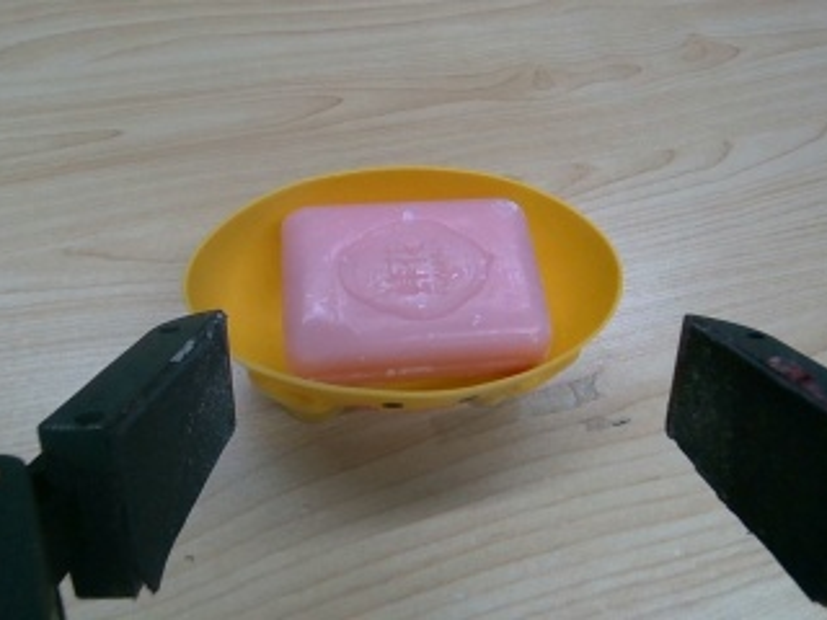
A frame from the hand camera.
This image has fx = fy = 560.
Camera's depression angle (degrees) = 62 deg
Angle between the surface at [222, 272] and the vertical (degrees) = 32 deg
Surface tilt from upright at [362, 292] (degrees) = 84 deg
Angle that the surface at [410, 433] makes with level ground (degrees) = 0 deg
